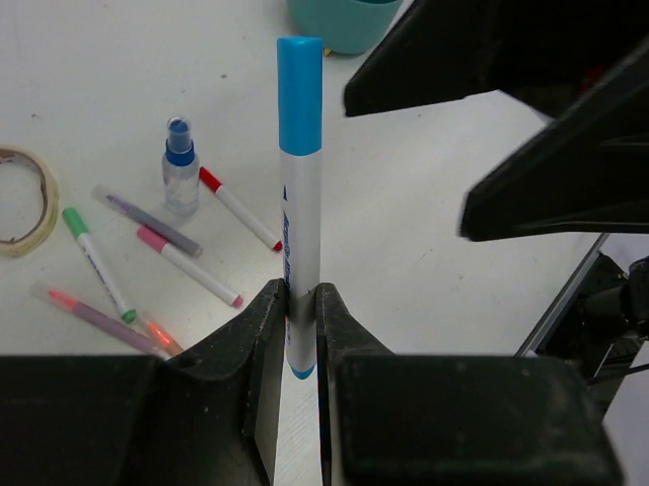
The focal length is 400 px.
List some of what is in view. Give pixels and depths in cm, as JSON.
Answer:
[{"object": "blue cap", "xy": [300, 152], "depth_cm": 11.2}, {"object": "blue-capped bottle", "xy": [181, 171], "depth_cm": 33.4}]

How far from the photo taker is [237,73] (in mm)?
493

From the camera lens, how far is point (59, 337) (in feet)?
1.115

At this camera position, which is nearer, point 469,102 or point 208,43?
point 208,43

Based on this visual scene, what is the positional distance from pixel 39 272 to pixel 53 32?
0.282m

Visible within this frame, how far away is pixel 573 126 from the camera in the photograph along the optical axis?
88mm

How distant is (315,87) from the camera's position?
0.105 m

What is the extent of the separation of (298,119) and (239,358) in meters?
0.065

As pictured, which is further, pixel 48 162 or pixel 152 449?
pixel 48 162

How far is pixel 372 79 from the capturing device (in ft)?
0.523

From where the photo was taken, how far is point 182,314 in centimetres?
37.5

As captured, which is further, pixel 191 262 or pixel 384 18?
pixel 384 18

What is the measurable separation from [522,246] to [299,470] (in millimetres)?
390

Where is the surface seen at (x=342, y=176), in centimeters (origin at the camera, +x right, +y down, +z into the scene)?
(3.1, -8.5, 48.2)

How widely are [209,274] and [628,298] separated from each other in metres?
0.461

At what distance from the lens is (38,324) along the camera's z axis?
33.9cm

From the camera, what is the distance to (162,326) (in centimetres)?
36.6

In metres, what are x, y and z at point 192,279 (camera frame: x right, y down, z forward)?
(-0.122, 0.032, 0.389)
